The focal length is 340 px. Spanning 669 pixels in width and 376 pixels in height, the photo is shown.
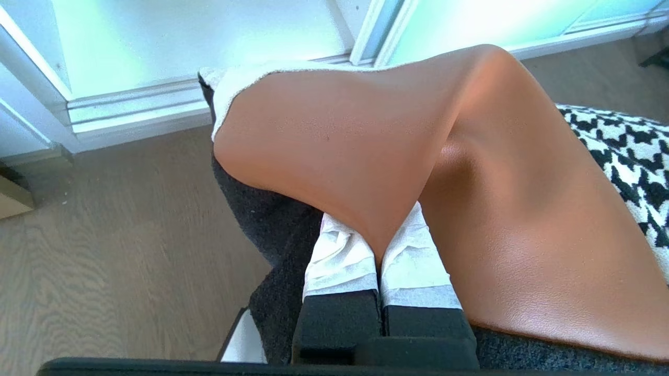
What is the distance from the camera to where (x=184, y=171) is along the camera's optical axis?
85.4 cm

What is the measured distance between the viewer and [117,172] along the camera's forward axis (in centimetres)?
82.4

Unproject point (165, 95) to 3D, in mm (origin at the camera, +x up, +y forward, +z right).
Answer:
(250, 864, -438)

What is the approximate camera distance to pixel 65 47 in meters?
0.830

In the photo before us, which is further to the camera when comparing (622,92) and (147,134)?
(622,92)

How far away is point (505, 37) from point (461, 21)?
0.248 meters

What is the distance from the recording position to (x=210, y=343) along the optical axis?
66.9 cm

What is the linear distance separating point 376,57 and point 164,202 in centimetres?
65.8

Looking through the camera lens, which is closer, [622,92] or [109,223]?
[109,223]

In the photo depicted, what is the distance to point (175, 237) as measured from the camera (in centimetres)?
78.3

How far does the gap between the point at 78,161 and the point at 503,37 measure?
122.7 cm

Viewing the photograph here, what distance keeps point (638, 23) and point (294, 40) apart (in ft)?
4.306

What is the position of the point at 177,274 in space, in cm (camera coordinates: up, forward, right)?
(-18.3, 75.0, -35.2)

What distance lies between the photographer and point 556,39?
1.160m

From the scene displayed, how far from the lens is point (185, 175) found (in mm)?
850

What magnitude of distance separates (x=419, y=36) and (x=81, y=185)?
0.918 metres

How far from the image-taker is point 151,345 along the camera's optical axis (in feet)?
2.220

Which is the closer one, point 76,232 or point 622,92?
point 76,232

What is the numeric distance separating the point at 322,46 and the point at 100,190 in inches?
27.99

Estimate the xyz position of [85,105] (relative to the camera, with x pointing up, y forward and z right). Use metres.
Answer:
(0.208, 0.799, -0.598)

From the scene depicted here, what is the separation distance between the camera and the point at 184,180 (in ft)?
2.766
